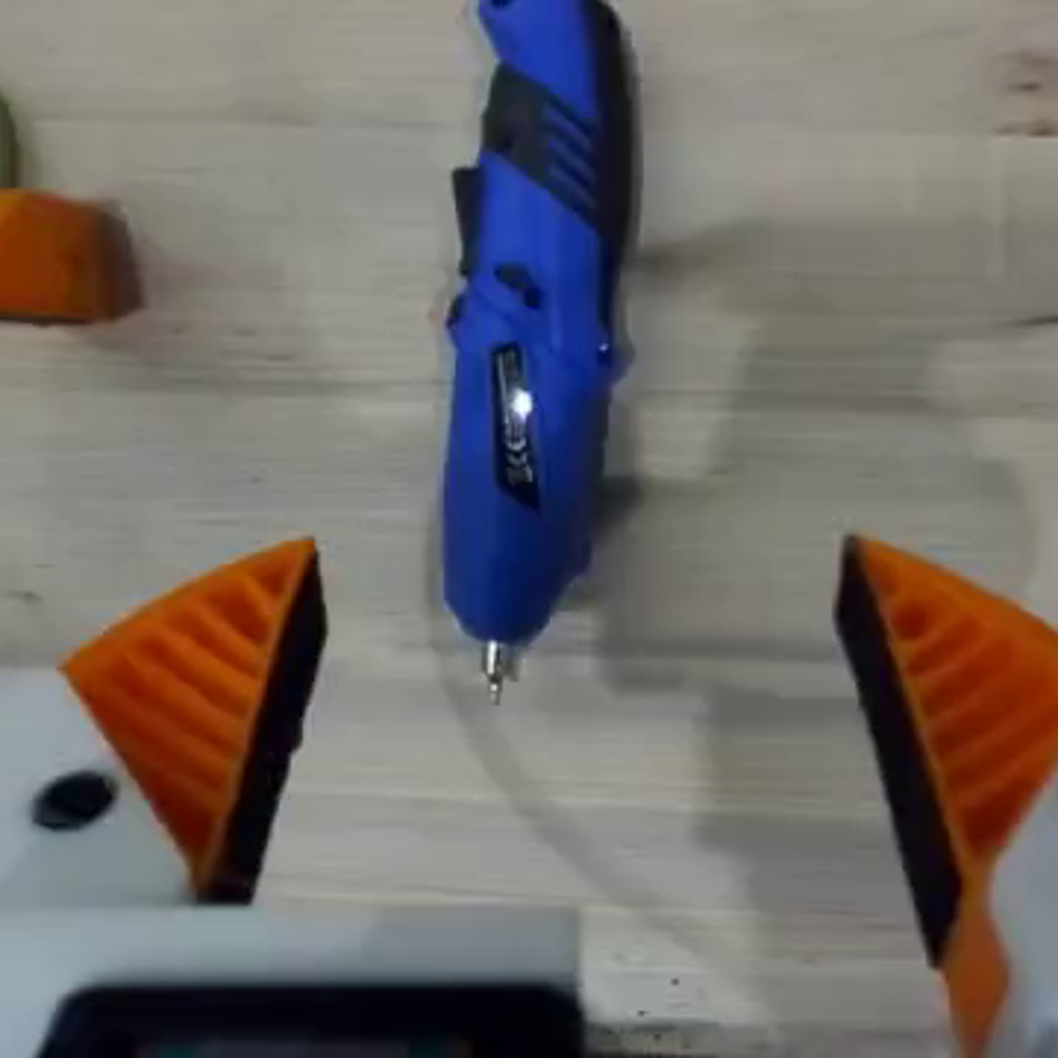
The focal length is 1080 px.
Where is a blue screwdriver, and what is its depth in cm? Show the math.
Location: (536, 327)
Endpoints: (450, 342), (620, 349)
Span in the image = √((620 - 450)² + (349 - 342)²) = 170 px
Actual span ≈ 5.3 cm
Depth = focal length · actual span / span in the image = 1080 · 5.3 / 170 = 33.7 cm
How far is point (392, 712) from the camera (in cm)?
39.0
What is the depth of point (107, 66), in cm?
36.1
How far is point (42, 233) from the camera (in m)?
0.327
